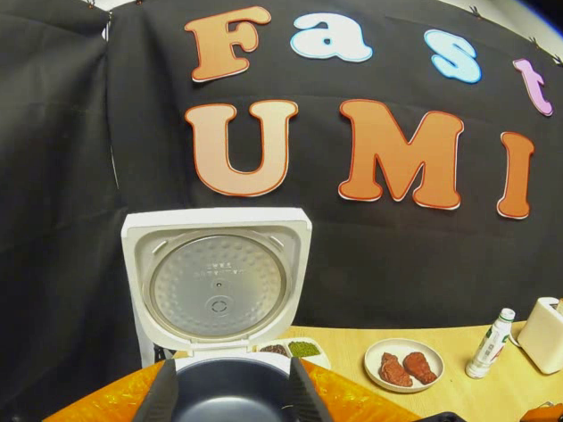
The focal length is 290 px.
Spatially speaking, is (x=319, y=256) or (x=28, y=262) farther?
(x=319, y=256)

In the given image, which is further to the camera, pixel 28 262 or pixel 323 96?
pixel 323 96

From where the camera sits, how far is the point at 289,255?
36.5 centimetres

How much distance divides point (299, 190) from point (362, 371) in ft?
1.766

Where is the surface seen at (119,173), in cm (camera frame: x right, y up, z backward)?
(-55.0, 16.6, -86.6)

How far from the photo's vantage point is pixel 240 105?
30.15 inches

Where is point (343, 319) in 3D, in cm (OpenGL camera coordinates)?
(20.7, -37.3, -81.6)

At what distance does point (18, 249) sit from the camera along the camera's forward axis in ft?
1.436

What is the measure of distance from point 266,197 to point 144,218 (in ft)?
1.649

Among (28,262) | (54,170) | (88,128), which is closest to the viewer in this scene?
(28,262)

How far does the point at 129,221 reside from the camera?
302mm

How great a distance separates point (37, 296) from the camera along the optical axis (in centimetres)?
47.7

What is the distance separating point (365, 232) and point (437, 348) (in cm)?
41.7

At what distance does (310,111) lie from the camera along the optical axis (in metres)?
0.723

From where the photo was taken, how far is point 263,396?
1.214 ft

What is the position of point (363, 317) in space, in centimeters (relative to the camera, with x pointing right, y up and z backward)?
(26.8, -35.9, -80.4)

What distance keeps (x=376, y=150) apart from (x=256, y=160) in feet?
1.086

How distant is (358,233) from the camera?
2.484ft

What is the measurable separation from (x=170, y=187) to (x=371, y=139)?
640 mm

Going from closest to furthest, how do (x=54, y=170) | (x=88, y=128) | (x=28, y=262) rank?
1. (x=28, y=262)
2. (x=54, y=170)
3. (x=88, y=128)

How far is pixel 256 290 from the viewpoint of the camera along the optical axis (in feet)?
1.241

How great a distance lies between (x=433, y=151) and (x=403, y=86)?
0.678 feet

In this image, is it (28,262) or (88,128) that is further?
(88,128)
